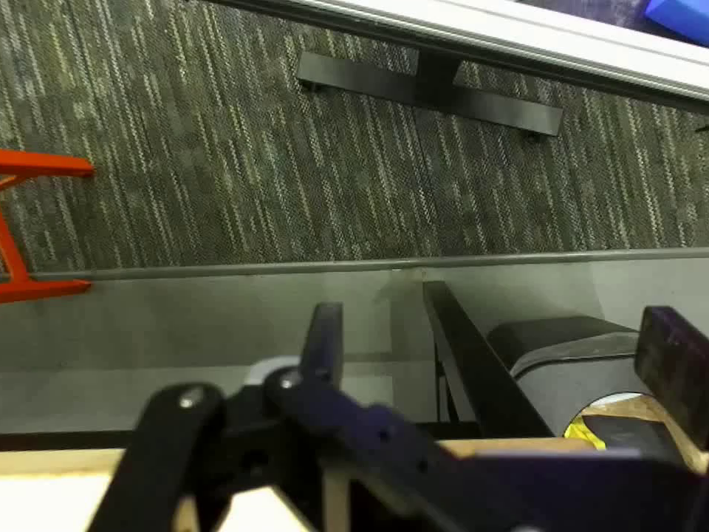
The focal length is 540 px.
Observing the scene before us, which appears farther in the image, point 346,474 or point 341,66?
point 341,66

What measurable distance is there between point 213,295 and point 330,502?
127.6 cm

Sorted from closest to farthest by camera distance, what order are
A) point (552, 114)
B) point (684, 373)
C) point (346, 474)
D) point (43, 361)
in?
point (346, 474) < point (684, 373) < point (552, 114) < point (43, 361)

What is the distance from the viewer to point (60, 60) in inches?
50.91

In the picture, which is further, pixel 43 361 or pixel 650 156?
pixel 43 361

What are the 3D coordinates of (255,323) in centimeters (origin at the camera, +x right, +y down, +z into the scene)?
(-23.7, 13.8, 132.5)

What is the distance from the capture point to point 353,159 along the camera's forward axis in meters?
1.259

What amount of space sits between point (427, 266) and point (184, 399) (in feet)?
3.910

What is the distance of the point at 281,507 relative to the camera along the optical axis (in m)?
0.307

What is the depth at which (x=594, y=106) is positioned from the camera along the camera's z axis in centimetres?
121.1

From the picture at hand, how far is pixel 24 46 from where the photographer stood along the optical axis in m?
1.297

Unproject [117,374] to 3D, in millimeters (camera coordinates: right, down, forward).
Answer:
(-577, 266, 1368)

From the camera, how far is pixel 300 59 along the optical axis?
1.214 metres

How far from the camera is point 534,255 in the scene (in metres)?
1.260

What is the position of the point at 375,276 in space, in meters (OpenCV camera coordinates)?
(0.051, 0.026, 1.292)

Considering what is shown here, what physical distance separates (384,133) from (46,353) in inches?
38.54

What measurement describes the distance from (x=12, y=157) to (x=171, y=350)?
0.534 m

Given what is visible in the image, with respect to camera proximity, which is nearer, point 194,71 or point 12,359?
point 194,71

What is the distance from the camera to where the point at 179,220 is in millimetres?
1311

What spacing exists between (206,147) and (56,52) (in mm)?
400

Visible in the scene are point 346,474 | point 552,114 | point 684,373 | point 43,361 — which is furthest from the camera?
point 43,361

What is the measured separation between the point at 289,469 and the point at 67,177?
4.583ft

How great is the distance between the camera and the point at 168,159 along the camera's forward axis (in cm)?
129.4
